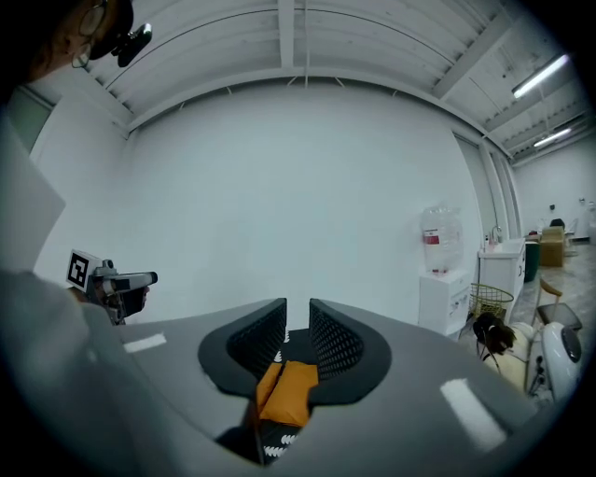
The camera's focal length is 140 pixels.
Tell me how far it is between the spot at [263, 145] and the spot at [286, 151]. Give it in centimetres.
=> Looks like 19.1 centimetres.
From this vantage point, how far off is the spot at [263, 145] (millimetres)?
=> The camera is 926 millimetres from the spot at [263, 145].
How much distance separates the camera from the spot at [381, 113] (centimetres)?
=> Roughly 100.0 centimetres from the viewpoint.
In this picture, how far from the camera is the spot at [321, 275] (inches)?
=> Looks like 34.9 inches.
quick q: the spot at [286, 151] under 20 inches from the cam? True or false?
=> false
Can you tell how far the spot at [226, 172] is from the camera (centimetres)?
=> That's 90.5 centimetres.
